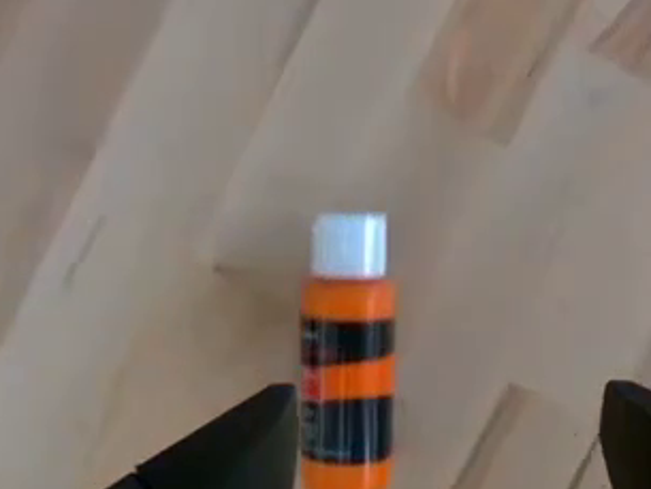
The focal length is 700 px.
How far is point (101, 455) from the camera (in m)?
0.261
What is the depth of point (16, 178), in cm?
24.8
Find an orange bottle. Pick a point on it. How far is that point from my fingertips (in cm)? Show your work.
Where the fingertips would meet: at (467, 416), depth ≈ 10.9 cm
Orange bottle: at (344, 361), depth ≈ 23.6 cm
Forward = object depth − fingertip depth = 23.6 − 10.9 = 12.7 cm
Right of the fingertips ≈ -2.9 cm
Down from the fingertips ≈ 0.3 cm
Total distance = √(forward² + right² + down²) = √(12.7² + (-2.9)² + 0.3²) = 13.0 cm
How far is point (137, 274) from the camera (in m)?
0.256
